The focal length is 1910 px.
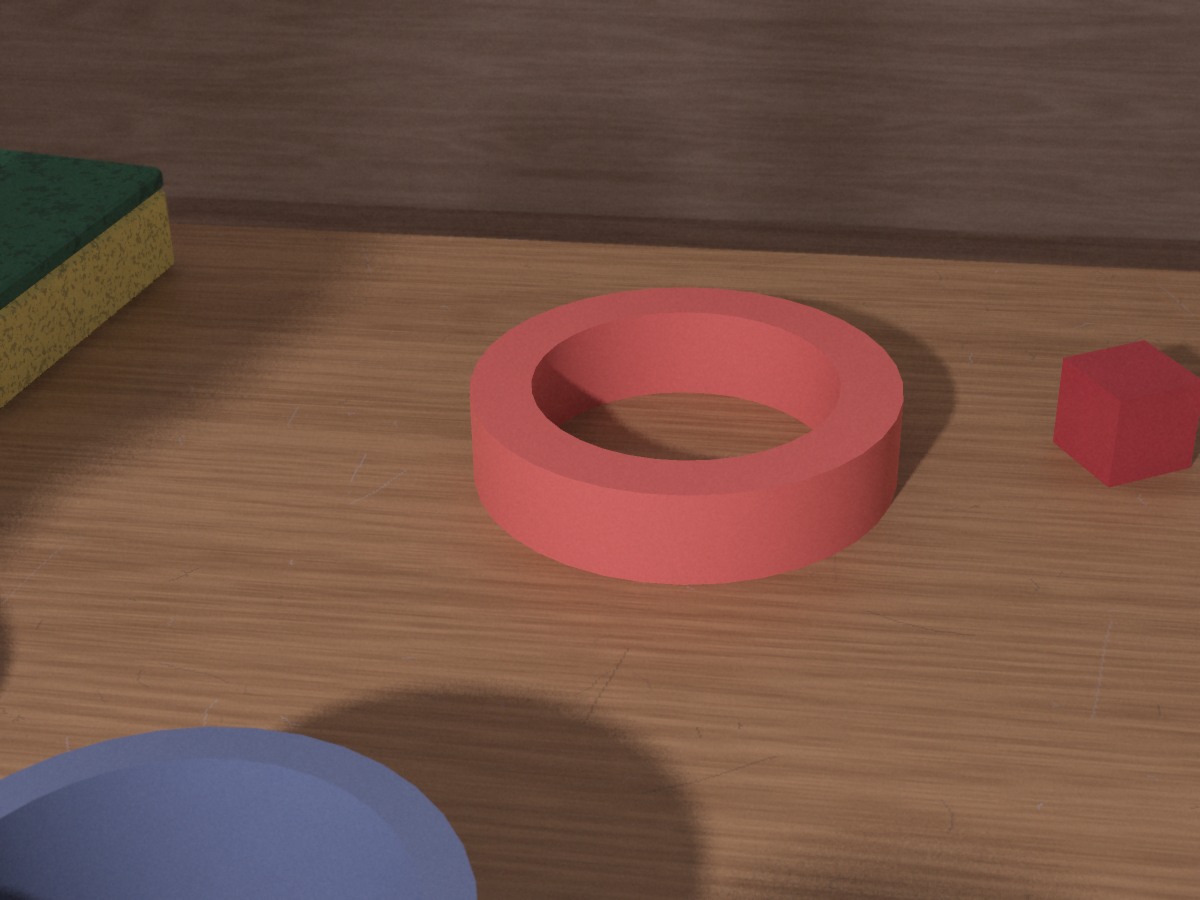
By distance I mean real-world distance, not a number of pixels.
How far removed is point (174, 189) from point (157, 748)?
9.114 ft

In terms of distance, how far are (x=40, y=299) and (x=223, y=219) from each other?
2.452 meters

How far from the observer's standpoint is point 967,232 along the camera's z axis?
2.833m

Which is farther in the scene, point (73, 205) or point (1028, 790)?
point (73, 205)

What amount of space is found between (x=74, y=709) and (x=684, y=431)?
174mm

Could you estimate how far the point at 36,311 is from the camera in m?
0.517

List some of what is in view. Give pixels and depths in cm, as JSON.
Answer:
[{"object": "block", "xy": [1127, 413], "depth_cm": 45.9}]

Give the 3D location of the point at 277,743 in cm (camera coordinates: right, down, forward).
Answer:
(-5.2, 4.8, 31.0)

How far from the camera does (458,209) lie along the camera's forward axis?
2.933 metres

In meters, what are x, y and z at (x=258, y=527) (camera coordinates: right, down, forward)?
(-0.082, 0.019, 0.459)

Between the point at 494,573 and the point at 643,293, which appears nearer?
the point at 494,573

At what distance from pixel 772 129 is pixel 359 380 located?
7.691 feet

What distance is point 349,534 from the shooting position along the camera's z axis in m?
0.455

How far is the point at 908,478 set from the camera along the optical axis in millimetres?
474

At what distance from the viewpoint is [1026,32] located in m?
2.676

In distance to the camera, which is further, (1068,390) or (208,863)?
(1068,390)

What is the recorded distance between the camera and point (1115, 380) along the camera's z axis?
1.527 feet

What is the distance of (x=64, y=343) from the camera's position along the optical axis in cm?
53.2
